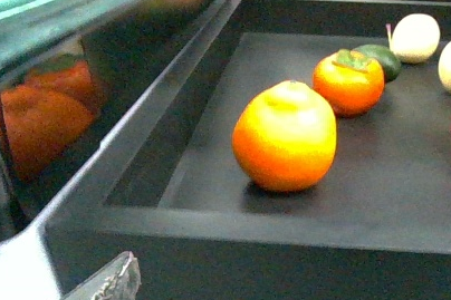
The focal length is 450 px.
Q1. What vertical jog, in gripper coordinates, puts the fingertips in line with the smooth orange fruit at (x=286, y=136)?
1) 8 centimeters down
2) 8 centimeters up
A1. 1

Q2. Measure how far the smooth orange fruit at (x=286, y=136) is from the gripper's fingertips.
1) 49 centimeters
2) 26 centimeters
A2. 2

